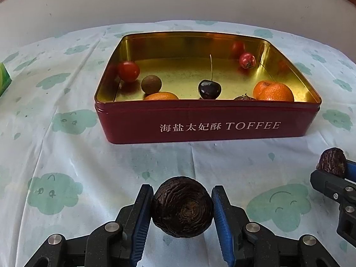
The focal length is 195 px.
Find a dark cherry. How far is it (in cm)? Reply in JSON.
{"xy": [209, 89], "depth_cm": 22.0}
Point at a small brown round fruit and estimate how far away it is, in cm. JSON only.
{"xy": [151, 84], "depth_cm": 22.5}
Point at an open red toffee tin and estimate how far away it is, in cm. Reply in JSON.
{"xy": [212, 125], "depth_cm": 17.7}
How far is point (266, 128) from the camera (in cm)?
18.6
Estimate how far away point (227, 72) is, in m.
0.282
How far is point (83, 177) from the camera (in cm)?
16.1
